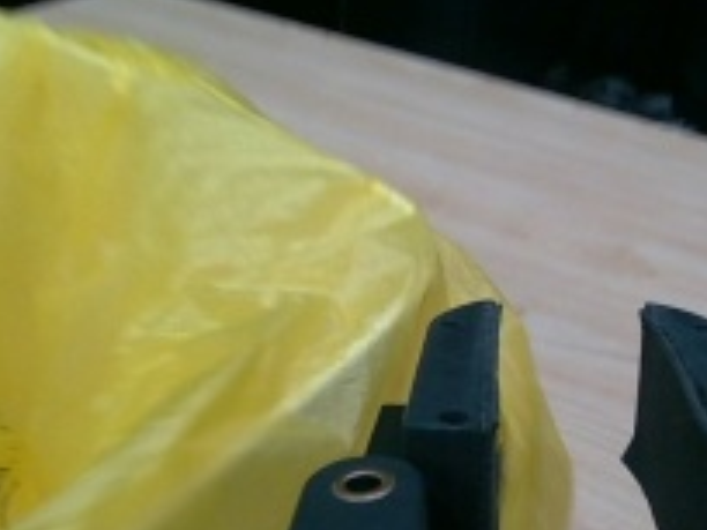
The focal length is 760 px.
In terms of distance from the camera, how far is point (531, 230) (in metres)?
0.384

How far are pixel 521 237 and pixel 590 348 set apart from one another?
3.43 inches

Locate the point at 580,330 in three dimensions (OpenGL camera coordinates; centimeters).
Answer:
(9.9, -2.9, -31.8)

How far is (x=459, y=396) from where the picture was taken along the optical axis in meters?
0.076

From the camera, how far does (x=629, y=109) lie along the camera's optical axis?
6.522 ft

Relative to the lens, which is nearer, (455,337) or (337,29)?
(455,337)

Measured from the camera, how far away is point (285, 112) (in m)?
0.492

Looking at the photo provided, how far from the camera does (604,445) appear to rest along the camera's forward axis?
0.871ft

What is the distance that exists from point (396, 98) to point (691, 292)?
9.90 inches

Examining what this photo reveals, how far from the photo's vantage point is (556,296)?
0.340m

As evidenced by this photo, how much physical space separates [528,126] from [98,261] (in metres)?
0.356

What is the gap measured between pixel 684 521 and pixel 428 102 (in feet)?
1.492

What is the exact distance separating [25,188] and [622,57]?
6.860 ft

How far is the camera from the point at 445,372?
3.19 inches

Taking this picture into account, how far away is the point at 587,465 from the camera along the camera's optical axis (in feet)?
0.846

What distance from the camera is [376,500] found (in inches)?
2.53

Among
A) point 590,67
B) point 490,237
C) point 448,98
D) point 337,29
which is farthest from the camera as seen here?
point 590,67

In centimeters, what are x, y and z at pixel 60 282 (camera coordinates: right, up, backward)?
(-6.4, -0.4, -18.6)

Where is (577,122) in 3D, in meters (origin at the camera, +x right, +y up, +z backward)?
(0.148, 0.095, -0.489)

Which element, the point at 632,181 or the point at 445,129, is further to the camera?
the point at 445,129

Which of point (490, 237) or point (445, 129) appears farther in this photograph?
point (445, 129)

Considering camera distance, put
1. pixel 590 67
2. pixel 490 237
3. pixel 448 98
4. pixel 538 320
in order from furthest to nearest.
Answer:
pixel 590 67, pixel 448 98, pixel 490 237, pixel 538 320

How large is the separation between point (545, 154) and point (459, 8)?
116.5 cm
